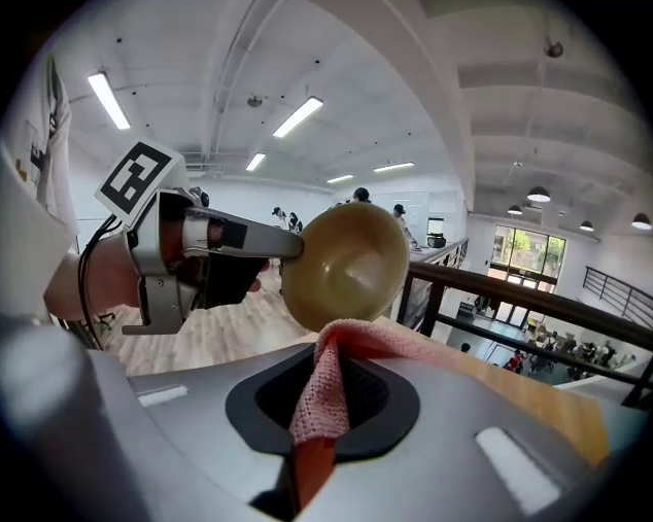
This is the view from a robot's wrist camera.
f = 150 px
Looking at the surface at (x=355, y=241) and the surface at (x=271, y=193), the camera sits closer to the surface at (x=355, y=241).
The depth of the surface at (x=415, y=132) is 3.35 meters.
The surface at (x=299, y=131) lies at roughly 3.72 meters from the camera.
